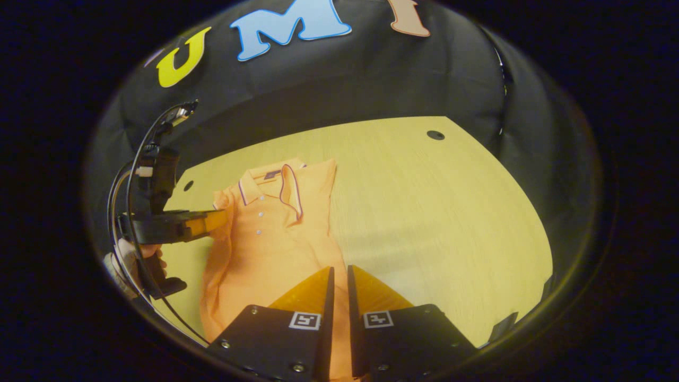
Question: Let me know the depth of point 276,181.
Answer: about 0.378 m

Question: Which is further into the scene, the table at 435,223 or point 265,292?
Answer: the table at 435,223

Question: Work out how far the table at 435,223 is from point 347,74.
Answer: about 0.501 m

